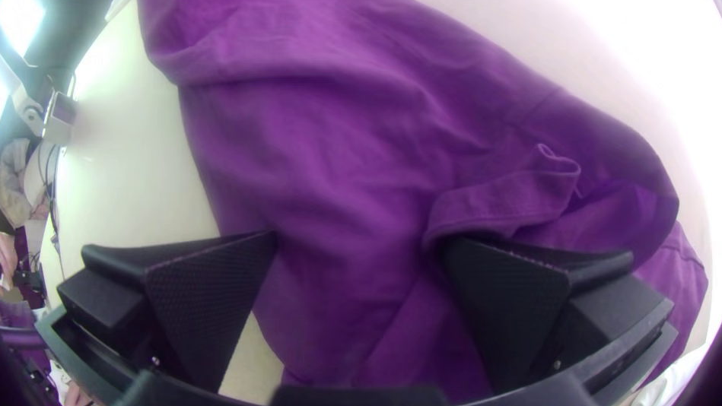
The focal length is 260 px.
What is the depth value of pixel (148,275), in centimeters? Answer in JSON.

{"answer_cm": 3.8}

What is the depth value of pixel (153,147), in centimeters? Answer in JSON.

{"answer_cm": 14.8}

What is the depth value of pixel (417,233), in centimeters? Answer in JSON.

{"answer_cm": 9.7}

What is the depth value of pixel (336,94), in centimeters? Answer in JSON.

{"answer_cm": 9.9}

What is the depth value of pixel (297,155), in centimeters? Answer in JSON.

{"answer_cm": 9.5}

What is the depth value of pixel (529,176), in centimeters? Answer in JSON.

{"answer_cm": 8.1}

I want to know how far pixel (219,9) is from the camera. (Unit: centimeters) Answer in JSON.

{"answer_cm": 11.0}

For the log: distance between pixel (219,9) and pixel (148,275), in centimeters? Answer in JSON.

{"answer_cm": 15.8}

